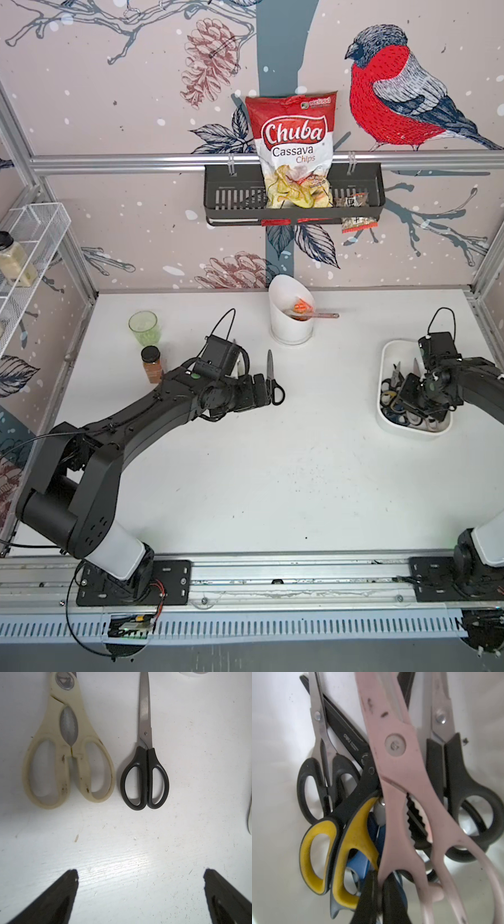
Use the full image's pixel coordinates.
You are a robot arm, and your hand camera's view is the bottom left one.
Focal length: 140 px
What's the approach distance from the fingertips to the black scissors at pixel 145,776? 10 centimeters
